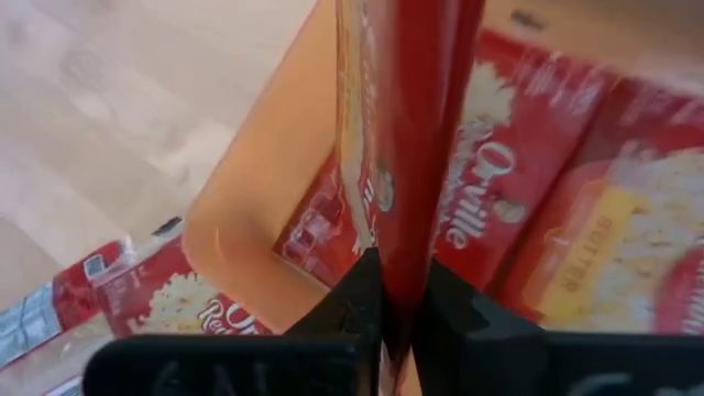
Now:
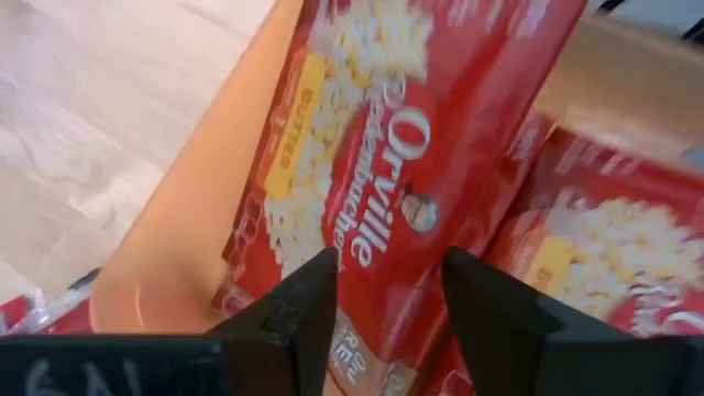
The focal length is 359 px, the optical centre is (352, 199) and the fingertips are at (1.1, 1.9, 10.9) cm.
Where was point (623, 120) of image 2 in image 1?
[696, 66]
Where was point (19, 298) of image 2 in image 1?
[112, 243]
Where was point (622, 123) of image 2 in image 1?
[695, 69]
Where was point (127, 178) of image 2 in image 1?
[199, 140]
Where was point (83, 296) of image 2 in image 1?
[164, 241]
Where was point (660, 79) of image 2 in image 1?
out of view
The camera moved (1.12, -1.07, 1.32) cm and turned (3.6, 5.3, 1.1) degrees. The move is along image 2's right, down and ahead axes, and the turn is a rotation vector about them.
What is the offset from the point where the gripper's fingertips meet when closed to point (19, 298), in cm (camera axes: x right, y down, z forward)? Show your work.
Match in image 1: (112, 243)
Lens distortion: small
Without the rotation = (112, 243) rotated by (-3.6, -5.3, -1.1) degrees = (59, 275)
Parallax in x = 59 − 19 = 40 px
Pixels from centre = 59 − 352 = -293 px
Depth = (focal length × move right − pixels from centre × move ahead) / parallax = (359 × 1.12 − (-293) × 1.32) / 40 = (402.08 − (-386.76)) / 40 = 788.84 / 40 = 19.7 cm
Right of the camera ≈ -18.6 cm
Down from the camera ≈ 5.5 cm
Offset = (right, down, depth) − fingertips = (-18.6, 5.5, 19.7) − (1.1, 1.9, 10.9) = (-19.7, 3.6, 8.8) cm
Between the fingers? no
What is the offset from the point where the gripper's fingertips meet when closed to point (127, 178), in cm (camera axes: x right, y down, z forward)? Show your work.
Match in image 1: (199, 140)
Lens distortion: small, but the point shifts too little to triangulate reliably
Depth ≈ 20.3 cm
Right of the camera ≈ -12.9 cm
Down from the camera ≈ -1.2 cm
Offset = (right, down, depth) − fingertips = (-12.9, -1.2, 20.3) − (1.1, 1.9, 10.9) = (-14.0, -3.1, 9.4) cm
Between the fingers? no
